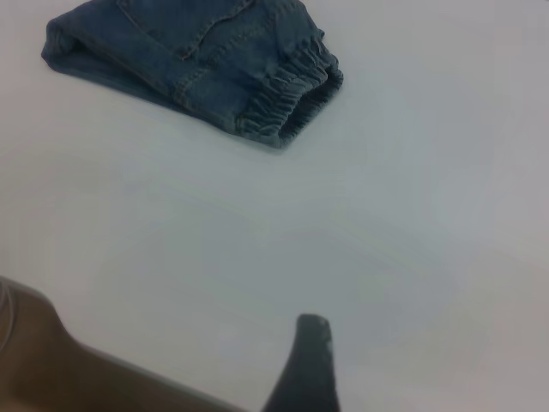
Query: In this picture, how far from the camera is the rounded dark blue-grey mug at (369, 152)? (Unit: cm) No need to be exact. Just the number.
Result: Rounded dark blue-grey mug not found.
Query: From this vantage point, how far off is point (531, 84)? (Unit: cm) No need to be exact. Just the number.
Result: 58
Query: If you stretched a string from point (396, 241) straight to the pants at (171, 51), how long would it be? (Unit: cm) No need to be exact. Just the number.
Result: 30
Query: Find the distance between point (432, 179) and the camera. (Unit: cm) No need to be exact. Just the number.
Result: 50
